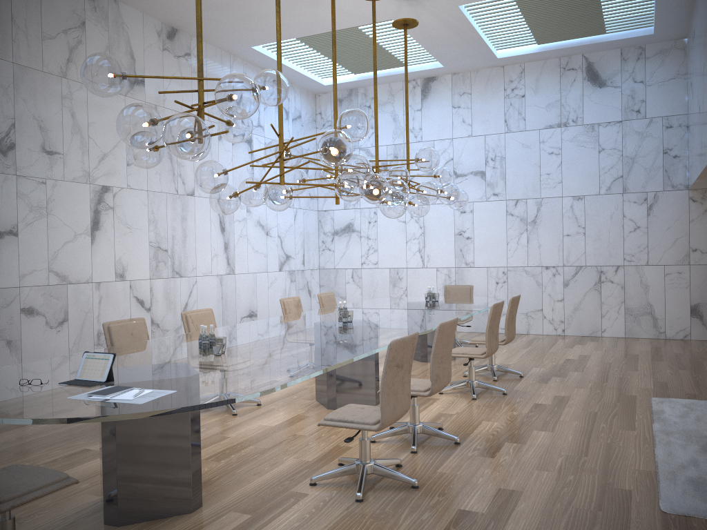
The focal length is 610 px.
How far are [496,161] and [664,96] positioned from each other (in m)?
2.95

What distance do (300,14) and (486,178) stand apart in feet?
15.5

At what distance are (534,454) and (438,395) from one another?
2.05 metres

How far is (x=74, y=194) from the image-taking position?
752 centimetres

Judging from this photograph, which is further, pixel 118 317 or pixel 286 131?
pixel 286 131

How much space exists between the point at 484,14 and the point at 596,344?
5492 millimetres

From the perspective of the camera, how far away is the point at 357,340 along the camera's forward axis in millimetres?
4954

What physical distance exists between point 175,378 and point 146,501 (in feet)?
2.43

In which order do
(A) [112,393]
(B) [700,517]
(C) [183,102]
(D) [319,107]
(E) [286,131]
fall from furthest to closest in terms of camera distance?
(D) [319,107] → (E) [286,131] → (C) [183,102] → (B) [700,517] → (A) [112,393]

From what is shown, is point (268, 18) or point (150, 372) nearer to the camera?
point (150, 372)

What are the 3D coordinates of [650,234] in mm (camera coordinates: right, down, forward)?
(5045, -523, 10417)

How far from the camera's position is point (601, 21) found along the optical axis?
376 inches

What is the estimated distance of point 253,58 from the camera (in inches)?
420

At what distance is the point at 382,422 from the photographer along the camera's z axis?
3.82m

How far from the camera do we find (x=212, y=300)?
9896mm

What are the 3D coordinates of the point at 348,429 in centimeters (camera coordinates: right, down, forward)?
(-5, 144, 536)

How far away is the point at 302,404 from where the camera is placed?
20.8ft

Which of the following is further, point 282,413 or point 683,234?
point 683,234

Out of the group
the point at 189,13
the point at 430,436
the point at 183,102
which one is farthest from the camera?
the point at 183,102

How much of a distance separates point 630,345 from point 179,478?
8.19 m

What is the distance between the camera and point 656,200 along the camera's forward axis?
10.4 m

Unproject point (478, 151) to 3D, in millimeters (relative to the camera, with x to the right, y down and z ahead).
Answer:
(2381, -2158, 11634)

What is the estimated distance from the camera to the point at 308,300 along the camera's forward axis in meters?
12.7
